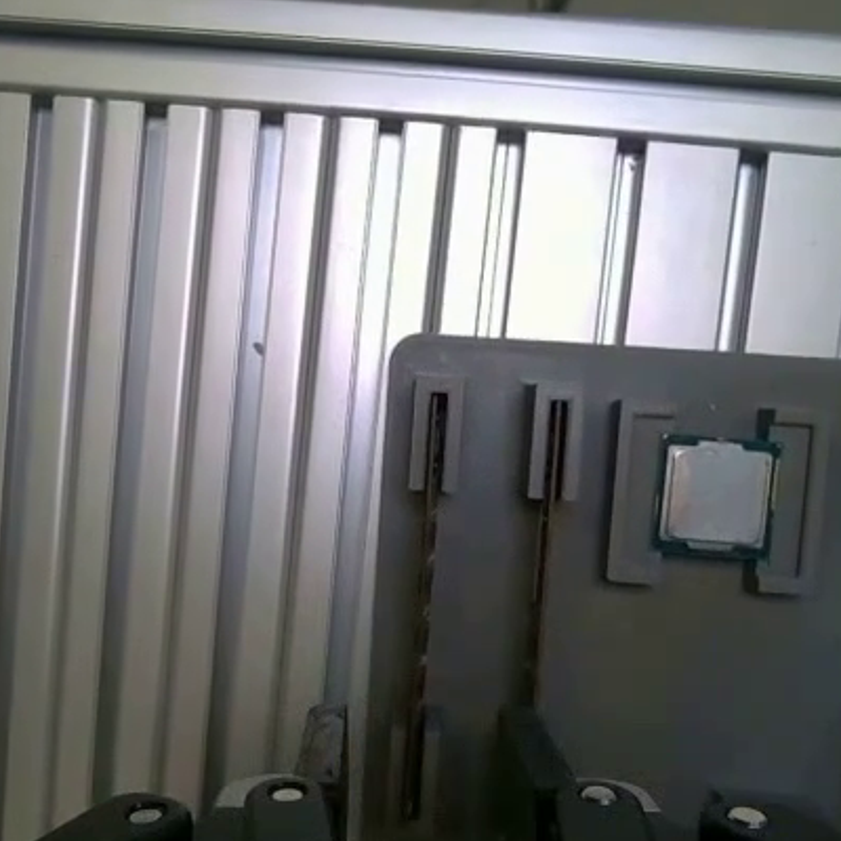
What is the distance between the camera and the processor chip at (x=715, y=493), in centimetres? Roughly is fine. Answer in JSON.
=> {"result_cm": 26}
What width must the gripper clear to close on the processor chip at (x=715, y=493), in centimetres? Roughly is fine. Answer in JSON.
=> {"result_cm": 3}
